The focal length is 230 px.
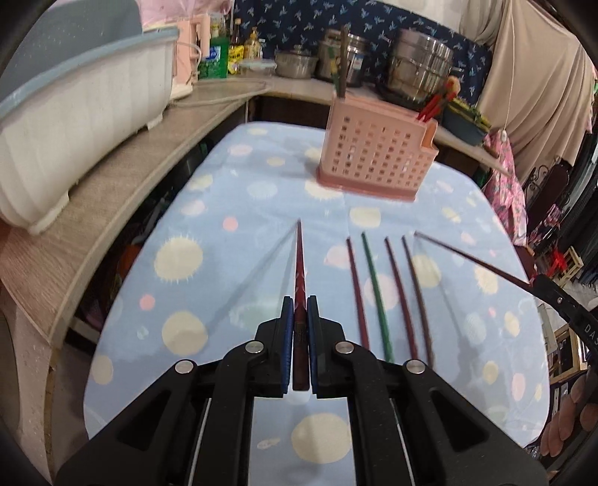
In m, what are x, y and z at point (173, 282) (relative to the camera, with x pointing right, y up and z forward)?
(-0.139, -0.044, 0.222)

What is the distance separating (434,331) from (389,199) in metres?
0.23

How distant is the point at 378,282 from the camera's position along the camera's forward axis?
0.26m

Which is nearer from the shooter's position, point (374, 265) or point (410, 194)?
point (374, 265)

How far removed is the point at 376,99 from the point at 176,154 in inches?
32.69

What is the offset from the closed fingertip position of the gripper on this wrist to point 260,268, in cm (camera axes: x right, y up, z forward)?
(-4.3, 0.6, 12.0)

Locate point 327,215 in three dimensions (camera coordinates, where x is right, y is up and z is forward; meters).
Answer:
(0.039, 0.038, 0.319)

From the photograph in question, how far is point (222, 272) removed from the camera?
0.24 meters

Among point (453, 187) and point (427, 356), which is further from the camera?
point (453, 187)

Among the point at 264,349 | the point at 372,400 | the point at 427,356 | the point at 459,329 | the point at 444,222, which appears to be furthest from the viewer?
the point at 444,222

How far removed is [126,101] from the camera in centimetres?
21.3

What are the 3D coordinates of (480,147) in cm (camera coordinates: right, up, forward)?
(84.8, 44.6, 76.6)

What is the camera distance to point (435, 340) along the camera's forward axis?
0.22 metres

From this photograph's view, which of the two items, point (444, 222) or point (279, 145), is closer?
point (444, 222)

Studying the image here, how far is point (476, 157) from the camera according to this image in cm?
65.3

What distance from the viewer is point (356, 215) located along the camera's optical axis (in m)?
0.33

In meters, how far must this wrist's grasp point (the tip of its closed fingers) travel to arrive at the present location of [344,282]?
0.13

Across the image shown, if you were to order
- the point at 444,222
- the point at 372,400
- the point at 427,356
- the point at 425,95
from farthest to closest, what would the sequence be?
the point at 425,95
the point at 444,222
the point at 427,356
the point at 372,400

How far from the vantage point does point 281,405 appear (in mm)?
164

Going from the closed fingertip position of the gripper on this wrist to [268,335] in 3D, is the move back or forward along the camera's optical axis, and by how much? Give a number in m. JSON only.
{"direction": "back", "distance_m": 0.043}

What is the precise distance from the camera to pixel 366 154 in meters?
0.31

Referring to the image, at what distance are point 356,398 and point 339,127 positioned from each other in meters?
0.32

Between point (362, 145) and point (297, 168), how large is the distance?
0.12 m

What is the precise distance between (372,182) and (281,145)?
0.661 feet

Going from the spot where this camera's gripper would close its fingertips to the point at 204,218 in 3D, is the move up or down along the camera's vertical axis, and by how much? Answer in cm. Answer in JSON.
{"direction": "up", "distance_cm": 6.7}

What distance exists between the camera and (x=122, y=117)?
0.726ft

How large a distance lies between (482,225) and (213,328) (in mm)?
518
